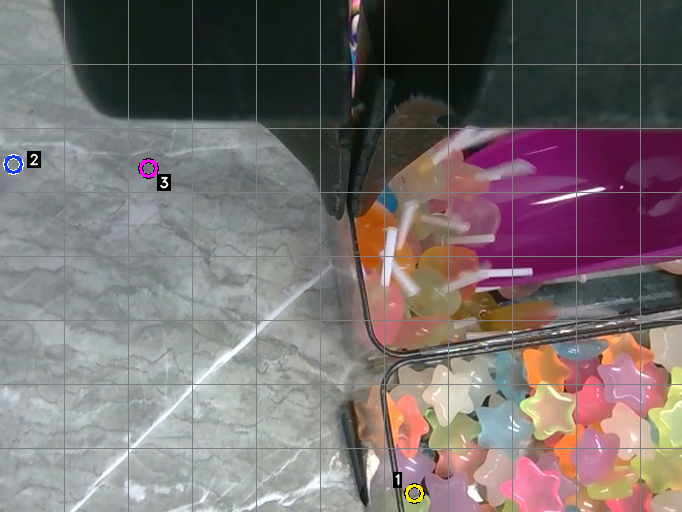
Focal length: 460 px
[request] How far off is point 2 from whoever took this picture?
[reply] ~189 millimetres
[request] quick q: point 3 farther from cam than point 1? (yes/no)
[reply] Yes
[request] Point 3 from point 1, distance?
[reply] ~167 millimetres
